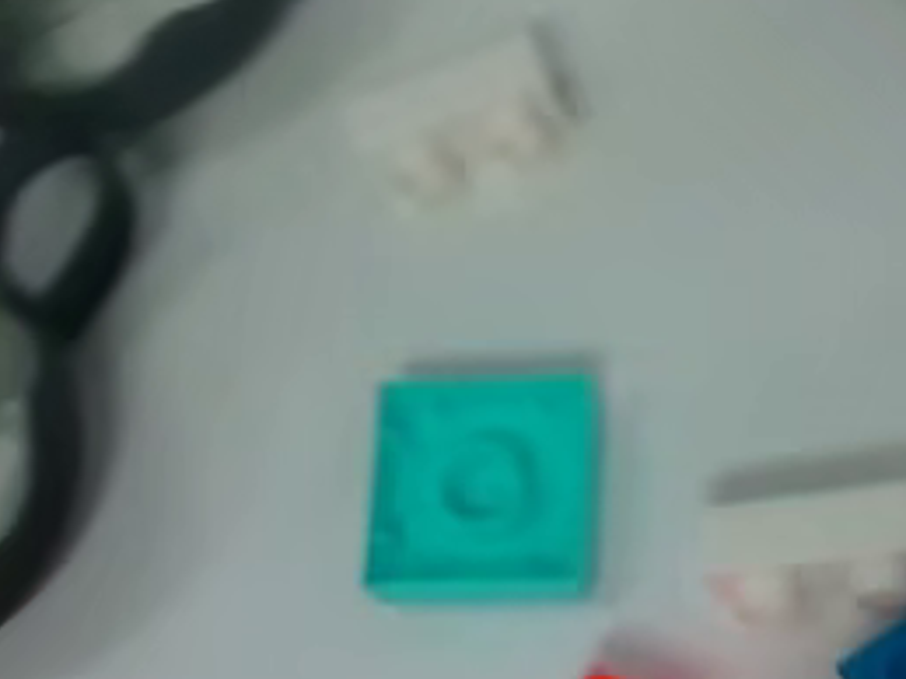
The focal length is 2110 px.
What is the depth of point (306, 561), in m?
0.321
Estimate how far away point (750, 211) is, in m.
0.324
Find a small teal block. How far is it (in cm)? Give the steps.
Position in the image: (484, 474)
Edges: (376, 488), (596, 488)
Apparent size = 596 − 376 = 220 px
Physical size ≈ 3.3 cm
Distance from the camera = focal length × physical size ÷ apparent size = 2110 × 3.3 ÷ 220 = 31.6 cm
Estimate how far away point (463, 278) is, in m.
0.332
